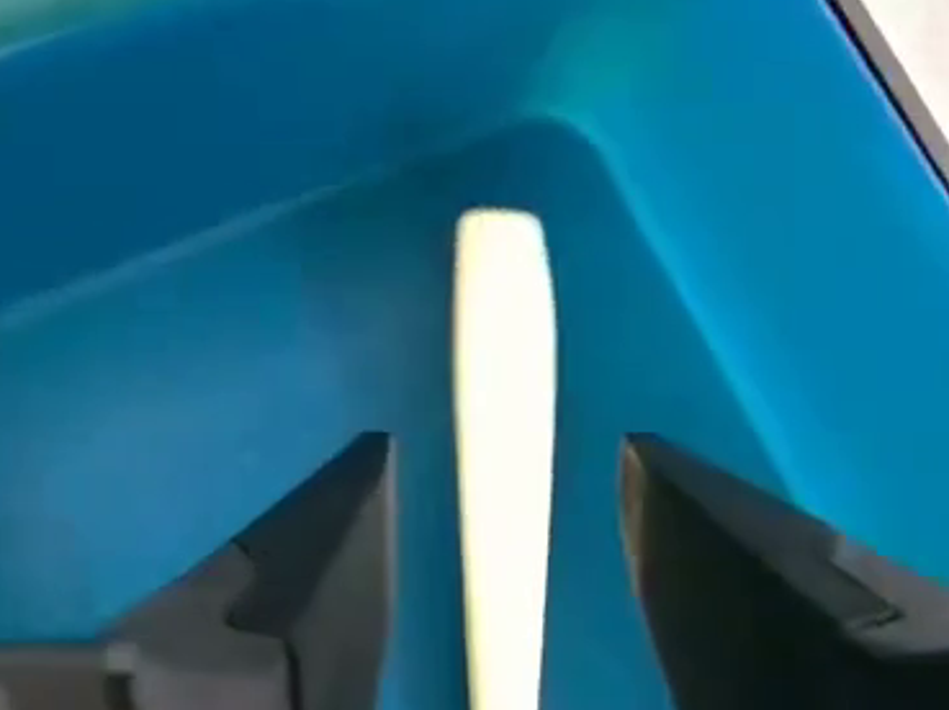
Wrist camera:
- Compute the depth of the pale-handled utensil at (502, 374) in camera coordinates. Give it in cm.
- 14.6 cm
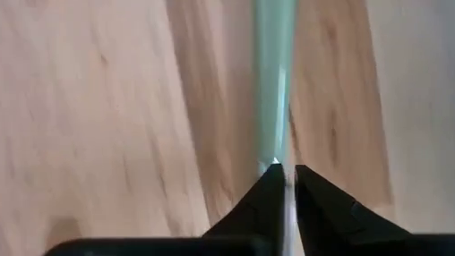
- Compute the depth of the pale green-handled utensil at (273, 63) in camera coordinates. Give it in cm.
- 12.7 cm
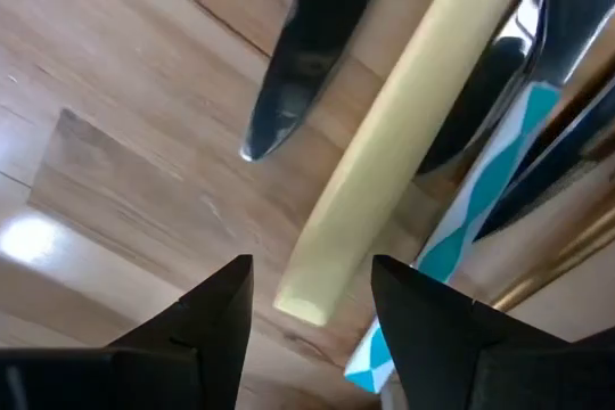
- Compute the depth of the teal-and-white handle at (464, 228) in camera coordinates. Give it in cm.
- 10.7 cm
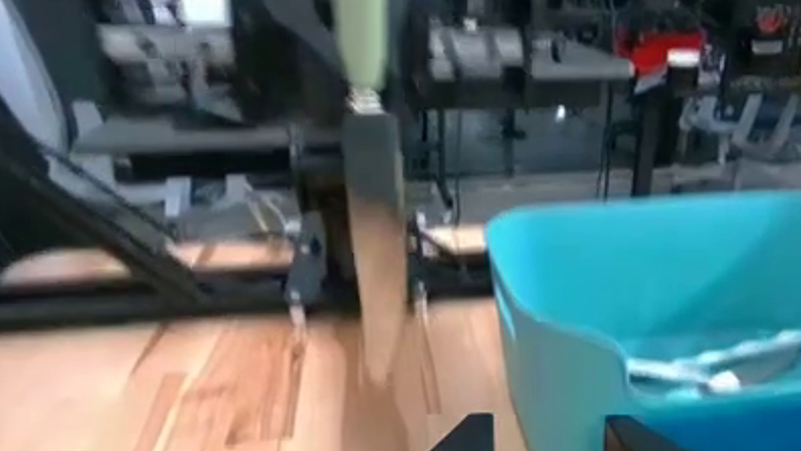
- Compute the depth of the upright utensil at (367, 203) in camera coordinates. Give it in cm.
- 23.2 cm
